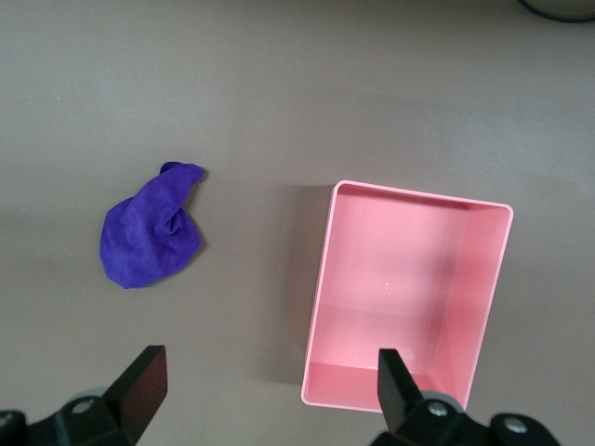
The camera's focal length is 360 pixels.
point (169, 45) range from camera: 52.1cm
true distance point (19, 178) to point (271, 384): 51.6cm
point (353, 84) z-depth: 53.6cm
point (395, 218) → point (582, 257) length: 32.3cm
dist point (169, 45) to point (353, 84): 27.5cm
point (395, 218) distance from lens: 56.9cm
